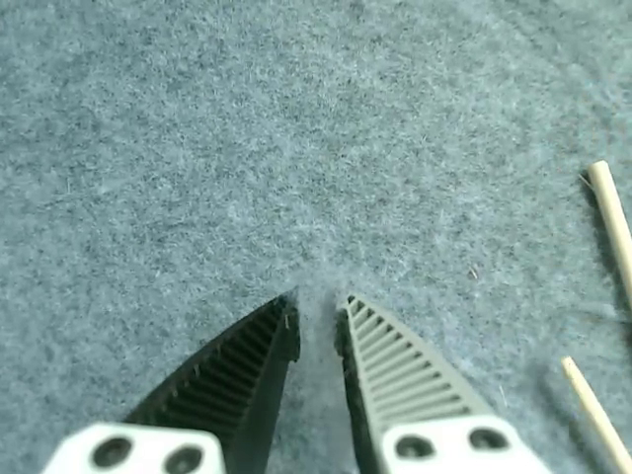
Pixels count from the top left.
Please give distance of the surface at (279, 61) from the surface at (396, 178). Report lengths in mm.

approx. 58 mm

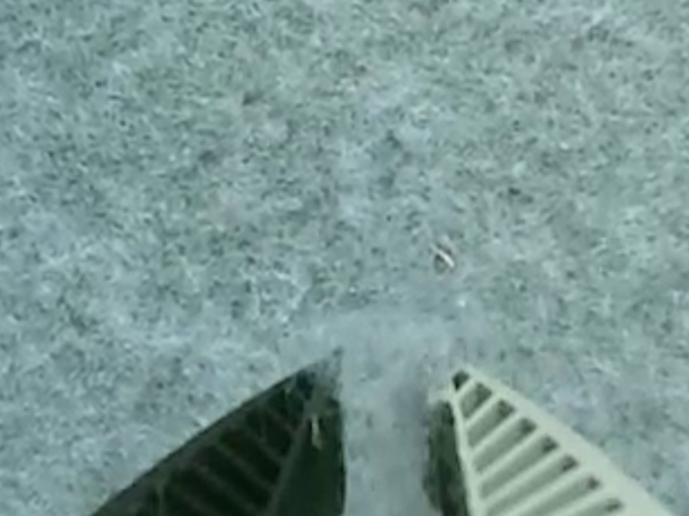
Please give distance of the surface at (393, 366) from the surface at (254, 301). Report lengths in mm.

approx. 23 mm

